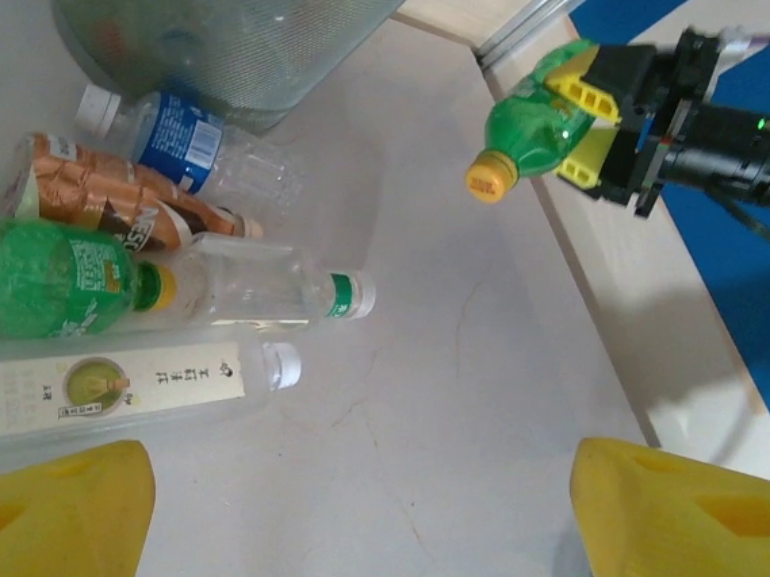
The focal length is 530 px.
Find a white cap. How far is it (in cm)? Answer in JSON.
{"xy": [98, 108], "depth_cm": 34.1}
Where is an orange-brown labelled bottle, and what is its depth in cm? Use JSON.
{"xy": [71, 183], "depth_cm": 29.1}
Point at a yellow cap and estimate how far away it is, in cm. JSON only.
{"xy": [491, 174], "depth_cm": 34.7}
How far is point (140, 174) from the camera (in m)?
0.322
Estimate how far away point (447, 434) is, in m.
0.475
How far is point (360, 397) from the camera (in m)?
0.432
